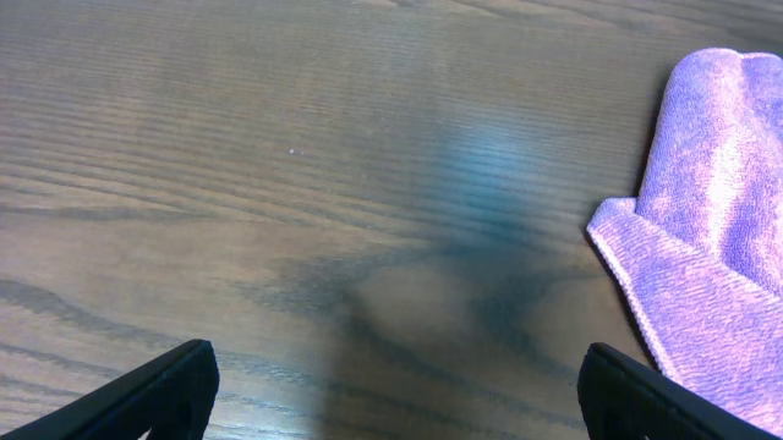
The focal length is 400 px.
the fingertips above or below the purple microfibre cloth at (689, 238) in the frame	below
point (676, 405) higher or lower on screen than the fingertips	lower
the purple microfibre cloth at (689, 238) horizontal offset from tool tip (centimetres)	14 right
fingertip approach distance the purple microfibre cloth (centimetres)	9
